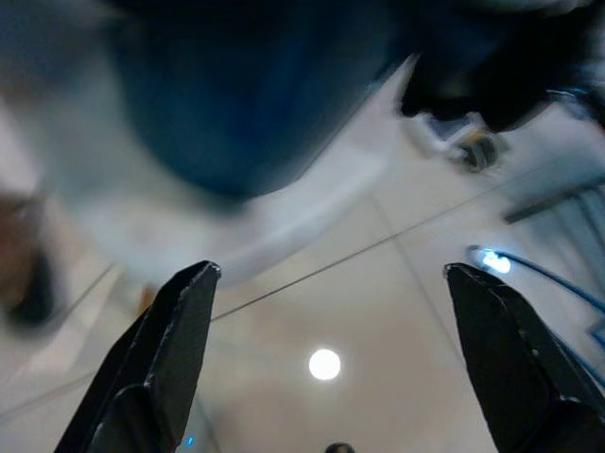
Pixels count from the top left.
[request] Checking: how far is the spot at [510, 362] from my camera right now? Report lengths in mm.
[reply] 78 mm
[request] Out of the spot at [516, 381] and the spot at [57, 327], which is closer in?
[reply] the spot at [516, 381]
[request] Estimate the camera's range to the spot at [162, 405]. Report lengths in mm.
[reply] 71 mm
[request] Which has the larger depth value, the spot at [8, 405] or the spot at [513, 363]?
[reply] the spot at [8, 405]
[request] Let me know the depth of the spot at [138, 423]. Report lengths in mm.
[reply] 68 mm
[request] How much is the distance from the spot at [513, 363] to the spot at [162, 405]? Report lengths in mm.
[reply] 70 mm
